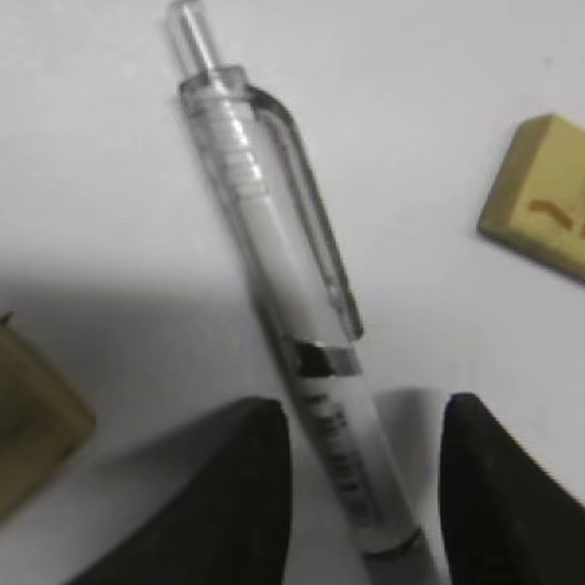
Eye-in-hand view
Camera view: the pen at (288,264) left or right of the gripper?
left
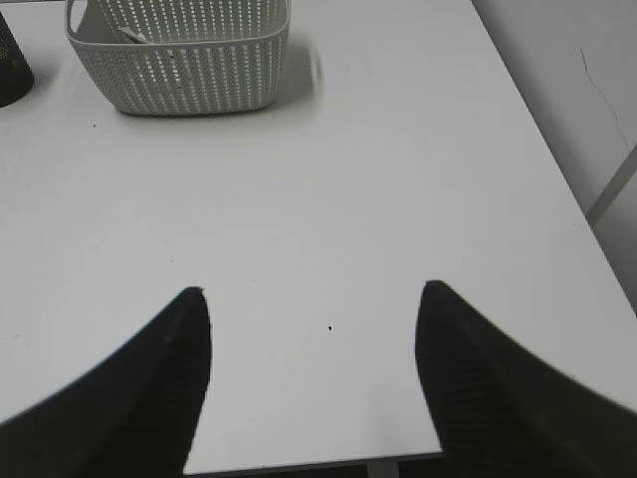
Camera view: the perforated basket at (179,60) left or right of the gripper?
left
